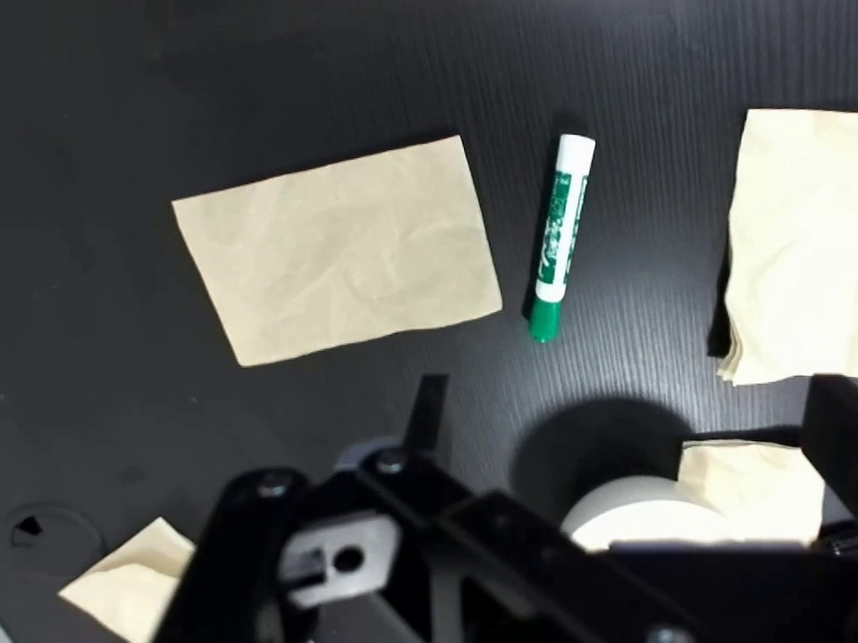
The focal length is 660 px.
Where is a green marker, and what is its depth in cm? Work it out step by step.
Pixel: (574, 153)
Edge pixels: (543, 341), (578, 136)
Apparent size = sqrt((578 - 543)^2 + (341 - 136)^2) = 208 px
Real size: about 11.9 cm
Distance from the camera = focal length * real size / apparent size = 660 * 11.9 / 208 = 37.8 cm
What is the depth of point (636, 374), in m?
0.419
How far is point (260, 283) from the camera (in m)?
0.381
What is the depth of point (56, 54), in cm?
32.8
